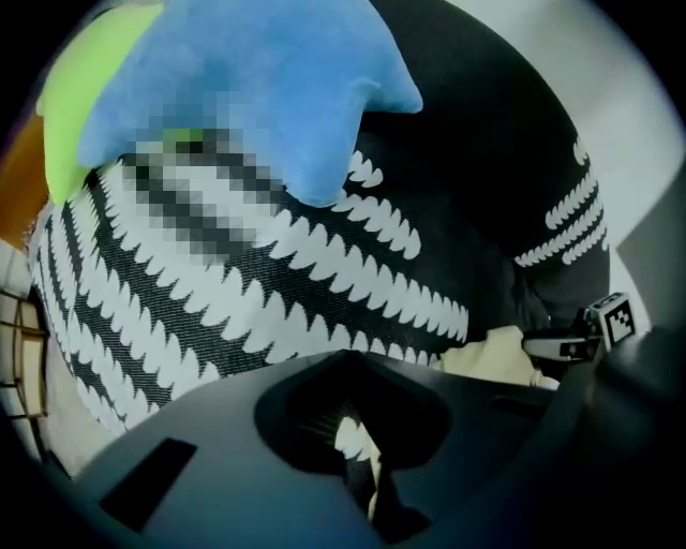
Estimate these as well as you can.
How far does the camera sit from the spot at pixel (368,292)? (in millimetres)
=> Close to 129 mm.
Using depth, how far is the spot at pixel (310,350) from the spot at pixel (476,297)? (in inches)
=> They're about 8.7 in apart.
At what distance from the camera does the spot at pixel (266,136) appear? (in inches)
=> About 3.5 in from the camera.
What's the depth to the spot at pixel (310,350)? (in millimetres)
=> The spot at pixel (310,350) sits about 102 mm away.
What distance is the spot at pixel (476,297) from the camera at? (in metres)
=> Close to 0.186 m.
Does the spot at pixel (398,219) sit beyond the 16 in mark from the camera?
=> no
